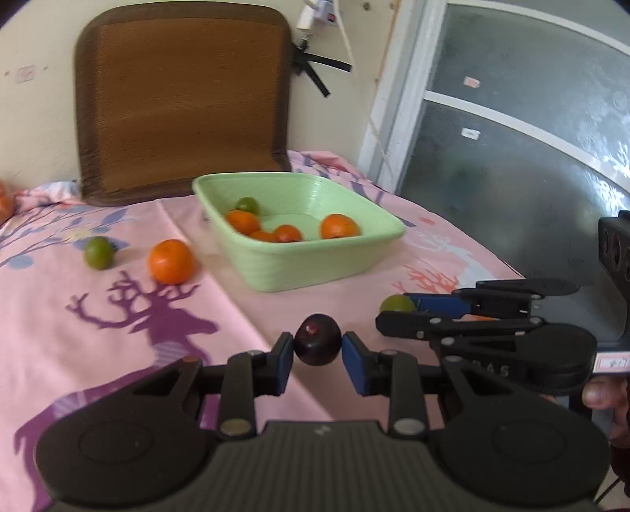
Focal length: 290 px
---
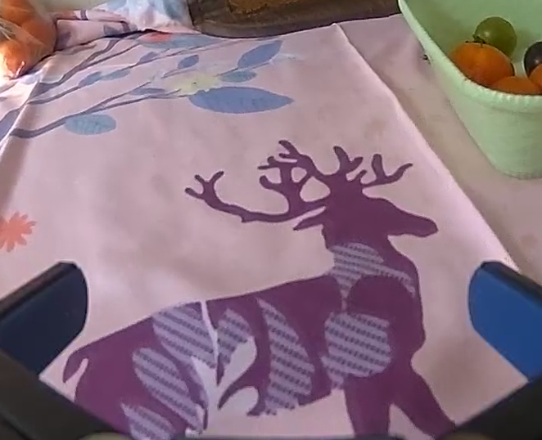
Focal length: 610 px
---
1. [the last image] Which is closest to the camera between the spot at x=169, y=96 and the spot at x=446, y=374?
the spot at x=446, y=374
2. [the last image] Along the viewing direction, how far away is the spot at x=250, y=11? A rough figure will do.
50 cm
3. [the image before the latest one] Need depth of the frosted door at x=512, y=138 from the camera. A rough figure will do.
43 cm
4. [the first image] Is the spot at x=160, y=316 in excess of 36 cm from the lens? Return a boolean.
false
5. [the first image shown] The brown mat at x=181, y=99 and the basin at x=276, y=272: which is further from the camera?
the brown mat
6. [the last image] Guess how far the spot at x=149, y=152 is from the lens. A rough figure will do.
33 cm
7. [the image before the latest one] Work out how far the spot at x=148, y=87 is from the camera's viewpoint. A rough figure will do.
31 cm
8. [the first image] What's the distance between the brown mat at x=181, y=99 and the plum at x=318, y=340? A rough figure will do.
43 cm
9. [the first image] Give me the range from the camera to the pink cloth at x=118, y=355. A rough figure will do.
14 cm
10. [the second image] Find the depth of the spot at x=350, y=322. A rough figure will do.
22 cm
